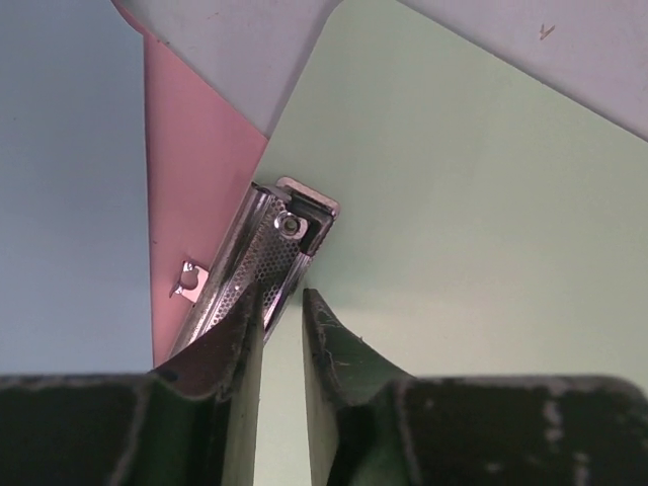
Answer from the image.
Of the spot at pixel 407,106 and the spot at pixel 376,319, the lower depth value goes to the spot at pixel 407,106.
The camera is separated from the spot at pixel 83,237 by 0.15 m.
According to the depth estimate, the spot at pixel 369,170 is 0.14 m from the camera.
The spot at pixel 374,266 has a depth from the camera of 0.15 m.
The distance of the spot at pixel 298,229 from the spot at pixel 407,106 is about 0.05 m.
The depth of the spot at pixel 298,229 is 0.14 m.
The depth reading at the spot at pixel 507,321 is 0.16 m.
